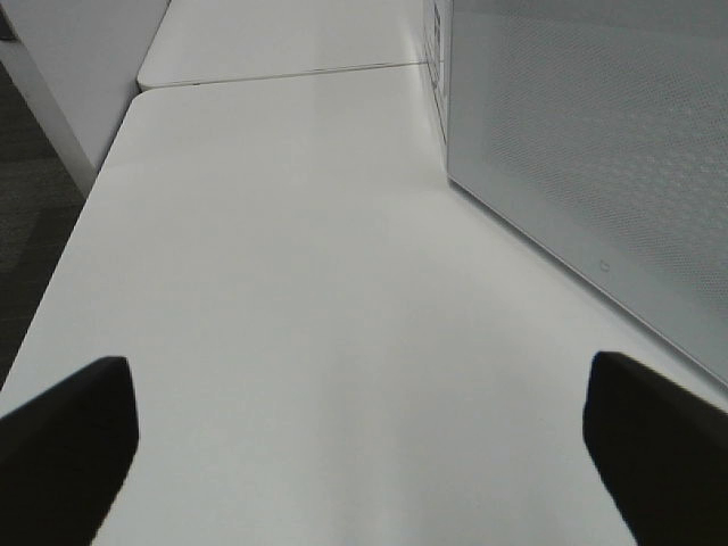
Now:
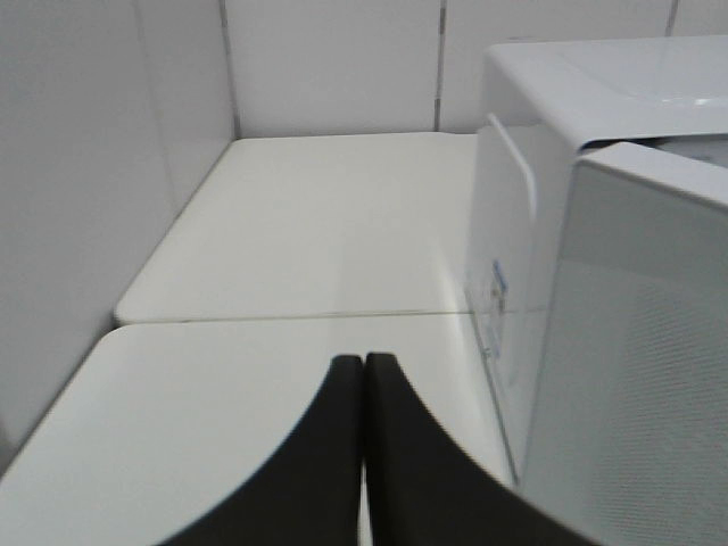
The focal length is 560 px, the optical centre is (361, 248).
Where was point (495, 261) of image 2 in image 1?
[434, 2]
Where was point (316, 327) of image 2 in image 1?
[303, 81]
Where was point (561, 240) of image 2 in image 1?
out of view
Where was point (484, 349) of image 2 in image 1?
[433, 84]
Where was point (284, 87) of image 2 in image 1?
out of view
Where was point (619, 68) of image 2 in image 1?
out of view
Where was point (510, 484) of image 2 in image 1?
[444, 166]
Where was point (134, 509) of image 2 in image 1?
[188, 197]
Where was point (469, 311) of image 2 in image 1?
[426, 61]
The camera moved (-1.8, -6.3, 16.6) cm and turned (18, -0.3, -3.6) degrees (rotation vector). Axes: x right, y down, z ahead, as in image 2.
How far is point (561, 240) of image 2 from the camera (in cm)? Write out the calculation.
Match in image 1: out of view, so can't triangulate
Depth by eye ≈ 26.7 cm
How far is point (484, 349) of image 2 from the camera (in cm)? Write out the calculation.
Match in image 1: (433, 84)
Lens distortion: small
Corrected for the turn = (433, 84) rotated by (-18, 0.3, 3.6) degrees = (437, 269)
Disparity in y = 269 − 349 = -80 px
Pixels from centre = 269 − 248 = 21 px
Depth = (focal length × move down − pixels from centre × move ahead) / disparity = (560 × (-6.3) − 21 × 16.6) / (-80) = (-3528 − 348.6) / (-80) = -3876.6 / (-80) = 48.5 cm
